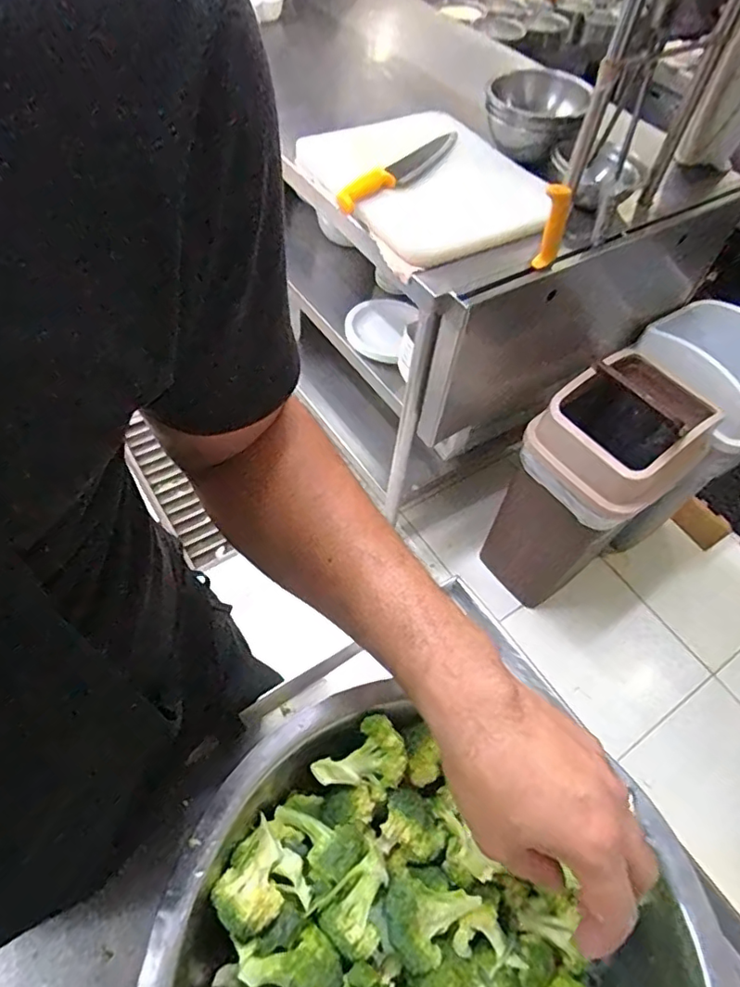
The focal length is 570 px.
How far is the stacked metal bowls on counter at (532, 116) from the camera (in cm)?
105.4
